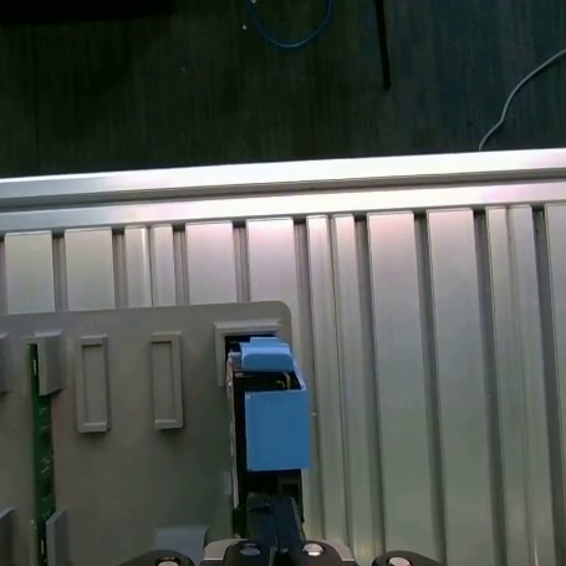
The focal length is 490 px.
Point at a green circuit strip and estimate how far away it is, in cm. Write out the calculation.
Pixel: (42, 413)
Opposite edges: (38, 351), (47, 559)
Span in the image = sqrt((47 - 38)**2 + (559 - 351)**2) = 208 px
True span ~ 12.5 cm
Distance = focal length * true span / span in the image = 490 * 12.5 / 208 = 29.4 cm
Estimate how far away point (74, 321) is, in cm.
31.1
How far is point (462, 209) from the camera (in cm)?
32.3
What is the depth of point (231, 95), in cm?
112.8
